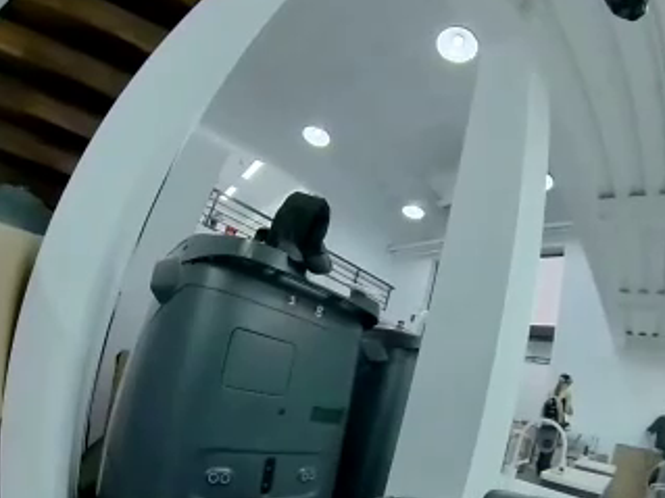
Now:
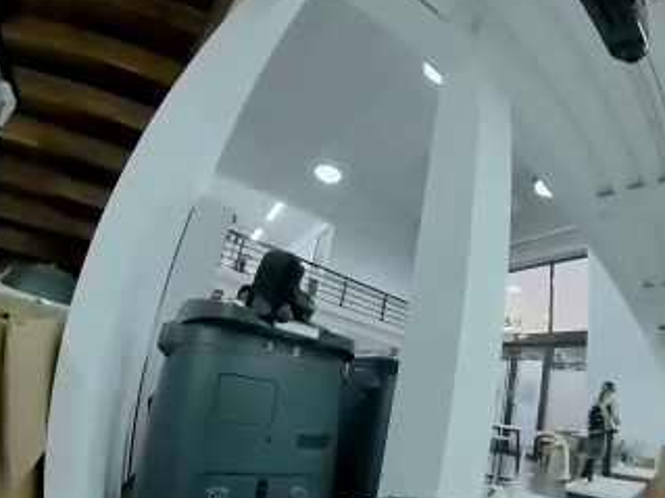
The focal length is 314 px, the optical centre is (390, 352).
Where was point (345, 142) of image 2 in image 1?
[340, 106]
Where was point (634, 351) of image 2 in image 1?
[599, 351]
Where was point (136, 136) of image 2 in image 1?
[140, 58]
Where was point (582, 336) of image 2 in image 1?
[549, 332]
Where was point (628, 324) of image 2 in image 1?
[598, 324]
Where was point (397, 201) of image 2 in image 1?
[383, 174]
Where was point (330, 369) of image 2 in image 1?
[349, 335]
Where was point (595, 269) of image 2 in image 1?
[572, 268]
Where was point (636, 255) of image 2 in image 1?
[620, 260]
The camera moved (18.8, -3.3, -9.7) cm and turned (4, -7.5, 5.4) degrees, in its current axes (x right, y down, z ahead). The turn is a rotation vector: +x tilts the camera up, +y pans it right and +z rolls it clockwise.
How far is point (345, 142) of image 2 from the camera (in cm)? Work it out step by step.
Same point in image 1: (340, 106)
Lens distortion: too large to triangulate
Depth ≈ 495.1 cm
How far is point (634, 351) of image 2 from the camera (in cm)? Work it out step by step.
Same point in image 1: (599, 351)
Lens distortion: too large to triangulate
Depth ≈ 479.4 cm
